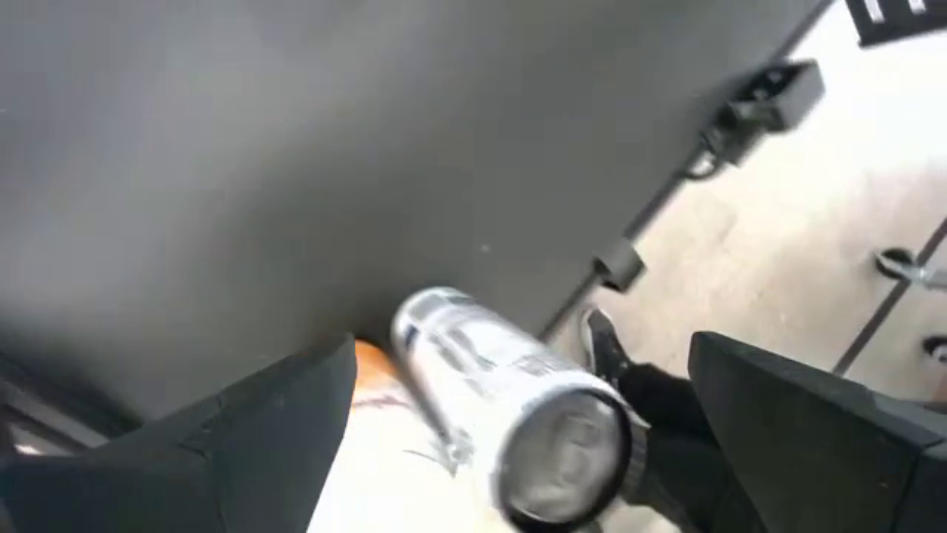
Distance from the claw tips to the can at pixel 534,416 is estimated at 47 mm.
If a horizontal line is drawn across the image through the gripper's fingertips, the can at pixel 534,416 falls below it.
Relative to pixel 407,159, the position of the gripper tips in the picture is lower.
